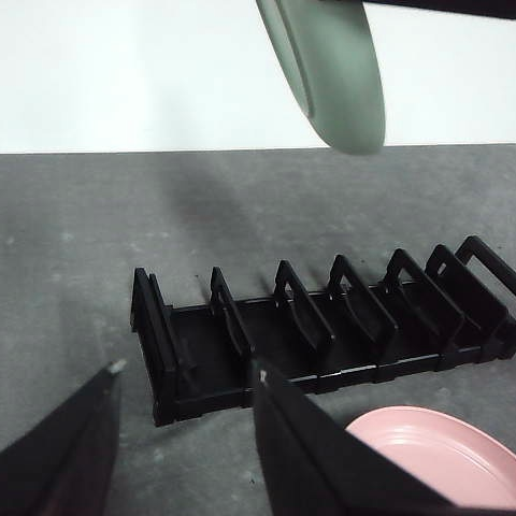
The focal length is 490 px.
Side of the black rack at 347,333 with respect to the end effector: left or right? Should be right.
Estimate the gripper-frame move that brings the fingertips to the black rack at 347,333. Go 16.6 centimeters right, 18.1 centimeters down and 34.6 centimeters forward.
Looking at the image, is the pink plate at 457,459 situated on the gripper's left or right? Right for the pink plate at 457,459.
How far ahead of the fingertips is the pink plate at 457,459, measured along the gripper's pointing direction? It's 23.7 centimeters.
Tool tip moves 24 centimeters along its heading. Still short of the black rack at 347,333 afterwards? yep
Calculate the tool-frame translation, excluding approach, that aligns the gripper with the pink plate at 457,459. It's 23.6 centimeters right and 24.5 centimeters down.
